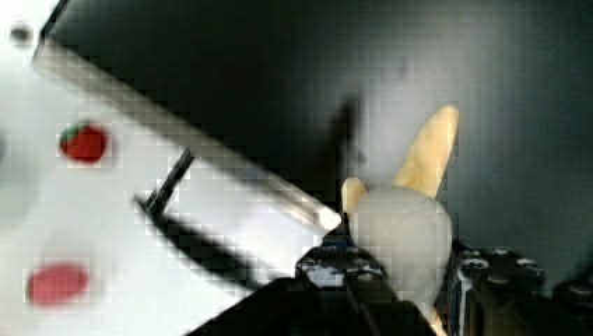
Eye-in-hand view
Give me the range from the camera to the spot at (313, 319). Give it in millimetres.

105 millimetres

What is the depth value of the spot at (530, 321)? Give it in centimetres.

9.1 centimetres

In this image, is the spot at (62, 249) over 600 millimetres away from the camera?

no

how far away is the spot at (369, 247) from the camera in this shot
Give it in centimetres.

14.6 centimetres

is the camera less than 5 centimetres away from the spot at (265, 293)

no

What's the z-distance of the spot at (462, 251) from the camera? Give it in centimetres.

14.2 centimetres

